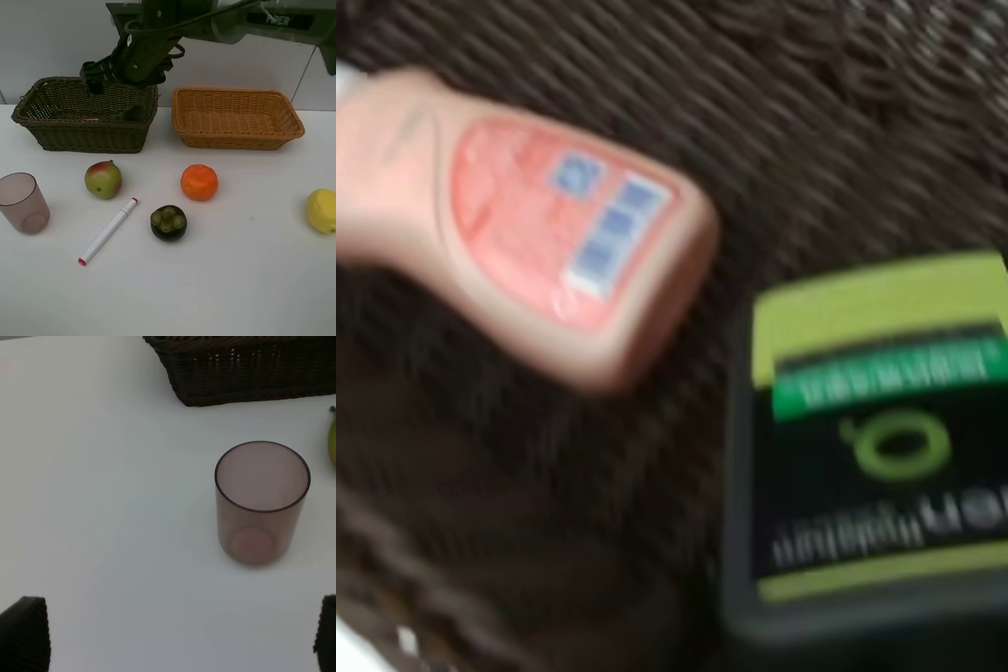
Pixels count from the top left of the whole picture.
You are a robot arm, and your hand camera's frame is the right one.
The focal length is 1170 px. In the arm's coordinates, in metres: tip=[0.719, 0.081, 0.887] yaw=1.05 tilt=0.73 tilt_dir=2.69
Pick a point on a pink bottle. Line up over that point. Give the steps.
Pink bottle: pixel (505, 217)
Going straight down, the gripper lands at: (736, 576)
Gap right in the image: about -0.049 m
Gap up in the image: about 0.077 m
Image right, in the arm's axes = (cos(yaw), sin(yaw)) = (cos(1.05), sin(1.05)) = (0.498, 0.867)
Image up, in the arm's axes = (-sin(yaw), cos(yaw)) = (-0.867, 0.498)
Move = gap right * image right + gap up * image up = -0.049 * (0.498, 0.867) + 0.077 * (-0.867, 0.498) = (-0.091, -0.004) m
Goal = tip + move = (0.719, 0.081) + (-0.091, -0.004) = (0.628, 0.077) m
Distance to move = sqrt((-0.091)^2 + (-0.004)^2) = 0.091 m
Lined up before moving (within 0.02 m)? 0.091 >= 0.02, so no
